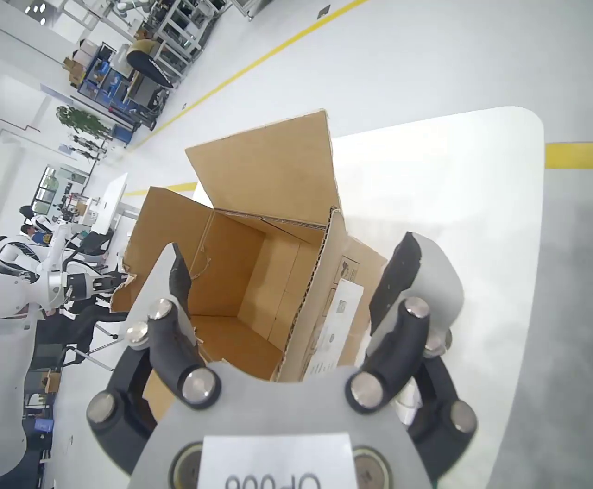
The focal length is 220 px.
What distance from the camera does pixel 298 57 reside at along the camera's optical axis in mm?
1880

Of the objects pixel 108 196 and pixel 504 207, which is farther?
pixel 108 196

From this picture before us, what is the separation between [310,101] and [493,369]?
5.898ft

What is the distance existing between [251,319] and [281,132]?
0.419 metres

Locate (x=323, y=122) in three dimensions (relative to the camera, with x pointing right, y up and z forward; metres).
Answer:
(0.029, 0.099, 0.187)

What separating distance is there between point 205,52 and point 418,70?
4328 millimetres

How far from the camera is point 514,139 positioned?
279 millimetres

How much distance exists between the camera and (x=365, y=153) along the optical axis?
44.0cm

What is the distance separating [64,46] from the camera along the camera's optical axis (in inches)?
155.66

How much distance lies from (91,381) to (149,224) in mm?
3476

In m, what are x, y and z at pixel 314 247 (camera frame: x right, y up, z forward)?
(0.052, -0.020, 0.462)

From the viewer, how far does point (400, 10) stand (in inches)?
50.52

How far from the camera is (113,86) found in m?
4.173

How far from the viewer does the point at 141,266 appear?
383 millimetres

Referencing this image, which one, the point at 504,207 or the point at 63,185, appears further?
the point at 63,185

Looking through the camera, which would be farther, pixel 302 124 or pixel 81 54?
pixel 81 54

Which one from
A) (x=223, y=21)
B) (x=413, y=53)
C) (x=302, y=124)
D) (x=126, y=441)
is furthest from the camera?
(x=223, y=21)

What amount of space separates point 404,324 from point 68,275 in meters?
0.621

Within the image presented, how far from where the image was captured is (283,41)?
7.026ft

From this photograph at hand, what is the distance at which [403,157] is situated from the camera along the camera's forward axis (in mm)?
384

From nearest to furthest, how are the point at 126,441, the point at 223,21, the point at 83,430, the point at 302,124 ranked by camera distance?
1. the point at 126,441
2. the point at 302,124
3. the point at 83,430
4. the point at 223,21

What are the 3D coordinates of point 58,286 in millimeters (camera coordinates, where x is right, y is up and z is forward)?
(-461, -97, 418)

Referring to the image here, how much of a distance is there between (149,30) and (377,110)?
4.710m
